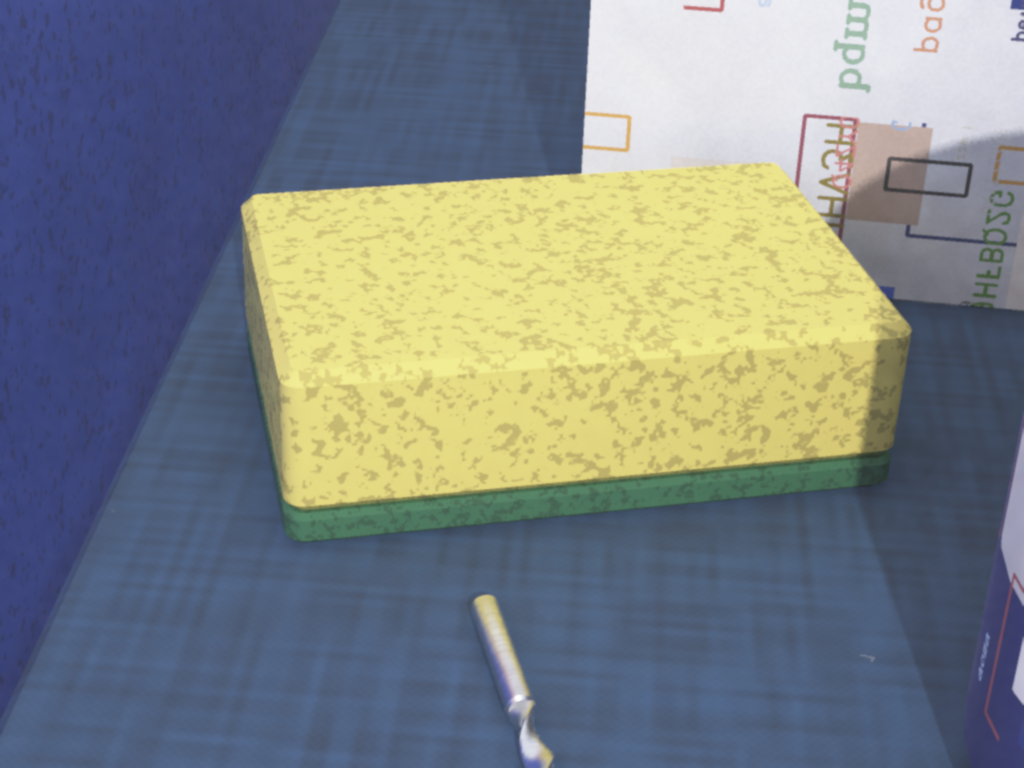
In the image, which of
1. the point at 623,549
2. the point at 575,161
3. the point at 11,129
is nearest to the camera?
the point at 623,549

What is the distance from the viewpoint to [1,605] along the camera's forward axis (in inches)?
28.22

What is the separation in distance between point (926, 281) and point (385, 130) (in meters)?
0.14

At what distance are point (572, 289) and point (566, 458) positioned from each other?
0.100ft

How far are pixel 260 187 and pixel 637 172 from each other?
10.6 centimetres

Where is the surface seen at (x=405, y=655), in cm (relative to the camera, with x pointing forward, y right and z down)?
(29.2, -1.6, 4.2)

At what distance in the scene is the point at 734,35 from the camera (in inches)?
14.65

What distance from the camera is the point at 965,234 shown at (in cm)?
38.7

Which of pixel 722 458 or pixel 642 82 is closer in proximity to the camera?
pixel 722 458

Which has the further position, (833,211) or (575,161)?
(575,161)

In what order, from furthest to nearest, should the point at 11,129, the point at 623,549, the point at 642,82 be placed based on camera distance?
the point at 11,129
the point at 642,82
the point at 623,549

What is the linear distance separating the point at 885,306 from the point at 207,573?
0.12m

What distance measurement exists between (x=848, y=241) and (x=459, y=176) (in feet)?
0.33

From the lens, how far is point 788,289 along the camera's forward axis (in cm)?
33.0

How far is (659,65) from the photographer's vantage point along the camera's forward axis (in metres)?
0.38

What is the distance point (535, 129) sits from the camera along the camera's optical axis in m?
0.47

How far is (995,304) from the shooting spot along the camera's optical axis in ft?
1.29

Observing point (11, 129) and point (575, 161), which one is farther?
point (11, 129)

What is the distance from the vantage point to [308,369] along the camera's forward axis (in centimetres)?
30.1

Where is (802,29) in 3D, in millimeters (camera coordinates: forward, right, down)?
(370, 57, -69)

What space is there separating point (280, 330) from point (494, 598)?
2.26 inches

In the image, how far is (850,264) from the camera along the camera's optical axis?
339 millimetres

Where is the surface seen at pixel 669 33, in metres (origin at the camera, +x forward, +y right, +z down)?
(0.374, 0.031, -0.069)
